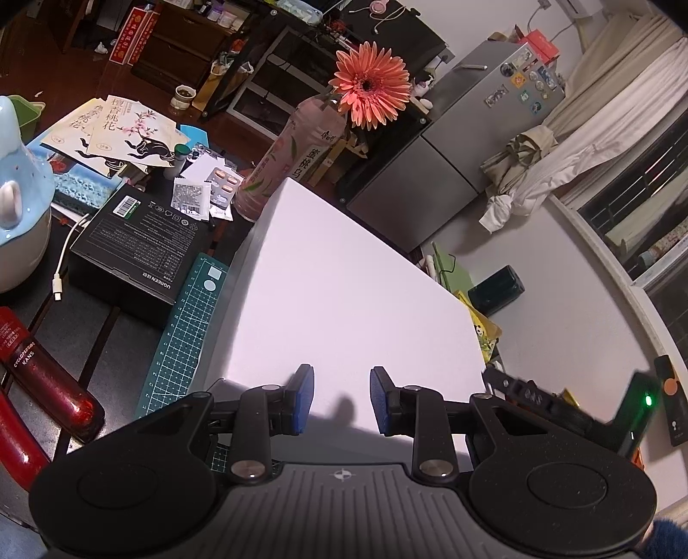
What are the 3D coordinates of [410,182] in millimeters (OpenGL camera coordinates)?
(364, 639, -1631)

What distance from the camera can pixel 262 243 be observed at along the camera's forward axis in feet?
0.706

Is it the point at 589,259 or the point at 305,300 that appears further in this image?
the point at 589,259

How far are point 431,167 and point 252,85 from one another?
114.8 cm

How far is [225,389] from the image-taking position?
0.484 ft

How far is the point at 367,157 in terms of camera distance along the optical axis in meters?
1.709

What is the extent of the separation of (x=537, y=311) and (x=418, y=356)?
117.9cm

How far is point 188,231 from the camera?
0.875ft

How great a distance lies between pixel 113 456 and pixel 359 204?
179.8 centimetres

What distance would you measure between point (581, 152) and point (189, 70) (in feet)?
6.689

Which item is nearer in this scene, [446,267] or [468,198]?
[446,267]

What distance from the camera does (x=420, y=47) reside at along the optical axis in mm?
1419

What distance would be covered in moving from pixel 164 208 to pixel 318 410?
233 mm

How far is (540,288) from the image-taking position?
1.197 m

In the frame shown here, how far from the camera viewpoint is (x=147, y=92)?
120.9 centimetres

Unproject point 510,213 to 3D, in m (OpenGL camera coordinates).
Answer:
(0.833, 0.433, -1.400)

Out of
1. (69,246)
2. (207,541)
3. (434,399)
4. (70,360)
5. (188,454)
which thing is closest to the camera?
(207,541)

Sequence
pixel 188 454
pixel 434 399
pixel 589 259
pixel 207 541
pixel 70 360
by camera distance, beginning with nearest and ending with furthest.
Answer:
pixel 207 541 < pixel 188 454 < pixel 434 399 < pixel 70 360 < pixel 589 259

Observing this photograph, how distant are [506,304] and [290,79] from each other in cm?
167.0

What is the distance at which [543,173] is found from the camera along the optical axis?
121.1 centimetres

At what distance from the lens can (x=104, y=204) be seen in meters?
0.226

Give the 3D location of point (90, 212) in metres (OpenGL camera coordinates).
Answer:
(-0.234, 0.082, -0.219)
